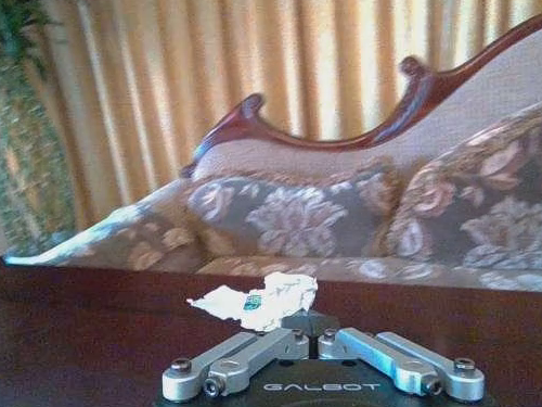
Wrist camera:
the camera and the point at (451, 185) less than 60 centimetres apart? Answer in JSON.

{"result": false}

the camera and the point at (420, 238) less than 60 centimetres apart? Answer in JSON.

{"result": false}

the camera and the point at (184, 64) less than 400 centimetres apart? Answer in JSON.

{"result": true}

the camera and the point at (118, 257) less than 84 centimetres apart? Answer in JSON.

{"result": false}

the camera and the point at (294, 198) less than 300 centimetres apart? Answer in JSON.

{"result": true}

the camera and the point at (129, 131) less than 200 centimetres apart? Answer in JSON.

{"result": false}

